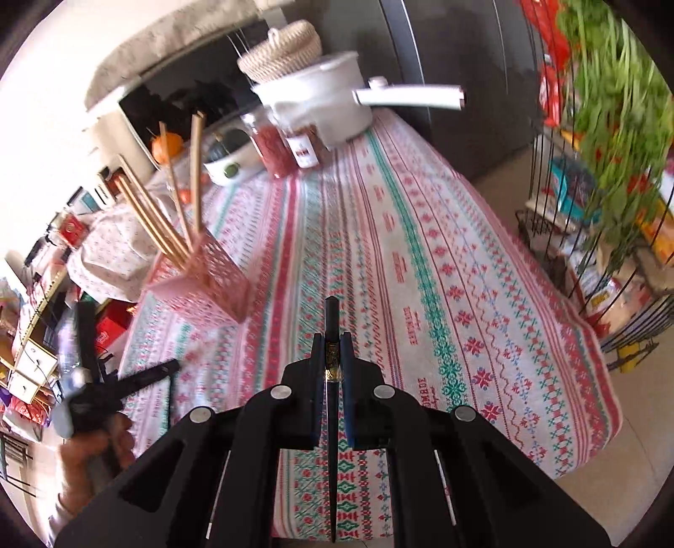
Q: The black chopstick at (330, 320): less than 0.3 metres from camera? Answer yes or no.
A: Yes
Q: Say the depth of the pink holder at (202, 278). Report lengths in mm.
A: 235
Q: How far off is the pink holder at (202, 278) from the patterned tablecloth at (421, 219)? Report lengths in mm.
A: 258
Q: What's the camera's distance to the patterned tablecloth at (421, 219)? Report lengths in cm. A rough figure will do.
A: 30
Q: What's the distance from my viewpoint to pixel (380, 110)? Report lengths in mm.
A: 563
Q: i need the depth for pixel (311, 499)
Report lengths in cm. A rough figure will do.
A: 15
